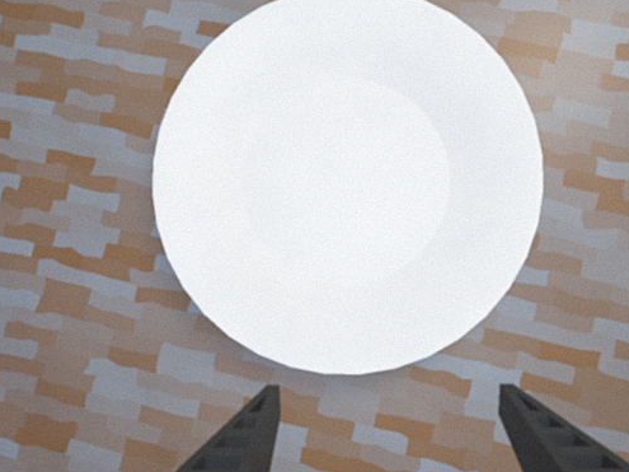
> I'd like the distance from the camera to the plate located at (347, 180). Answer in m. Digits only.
0.269
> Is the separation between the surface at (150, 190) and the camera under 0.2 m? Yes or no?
No
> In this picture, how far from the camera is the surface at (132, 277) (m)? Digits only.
0.288
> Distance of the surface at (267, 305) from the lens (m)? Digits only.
0.263
